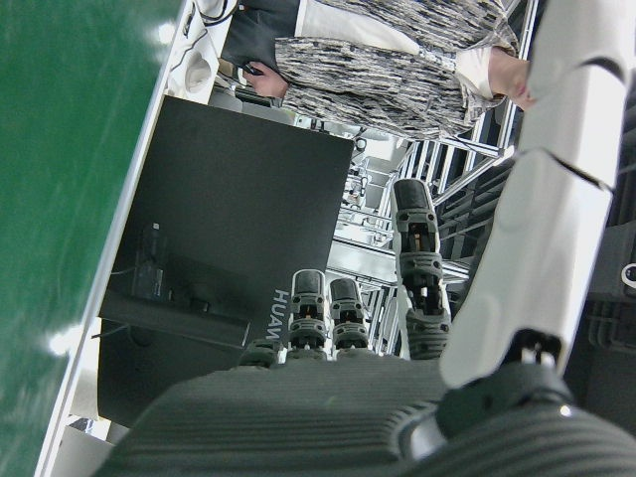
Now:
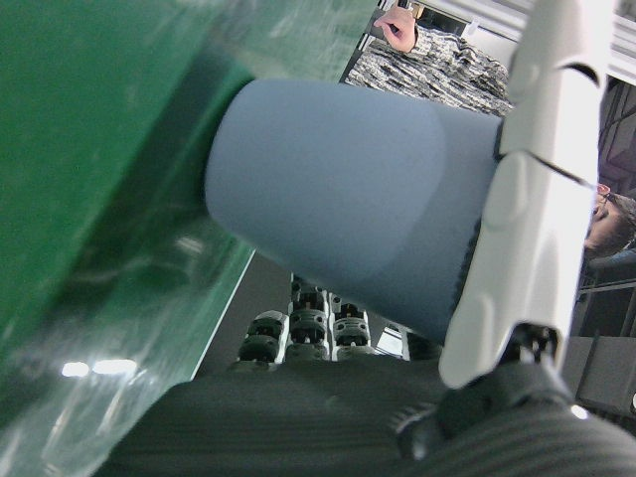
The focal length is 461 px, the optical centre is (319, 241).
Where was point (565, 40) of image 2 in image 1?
moved
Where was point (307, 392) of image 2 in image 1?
on the gripper
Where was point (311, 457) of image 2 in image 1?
on the gripper
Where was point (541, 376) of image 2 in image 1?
on the gripper
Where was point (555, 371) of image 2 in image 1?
on the gripper
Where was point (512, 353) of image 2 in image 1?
on the gripper
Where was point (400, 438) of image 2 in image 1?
on the gripper
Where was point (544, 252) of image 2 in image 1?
moved
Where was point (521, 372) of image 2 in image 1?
on the gripper
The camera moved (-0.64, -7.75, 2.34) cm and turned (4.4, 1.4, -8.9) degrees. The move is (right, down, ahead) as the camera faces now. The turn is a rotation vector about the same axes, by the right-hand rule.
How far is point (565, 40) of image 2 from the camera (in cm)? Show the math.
Same point in image 1: it moved, so can't triangulate
Depth ≈ 7.9 cm
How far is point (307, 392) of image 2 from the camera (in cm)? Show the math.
Same point in image 1: it moves with the camera, so can't triangulate
Depth ≈ 8.6 cm
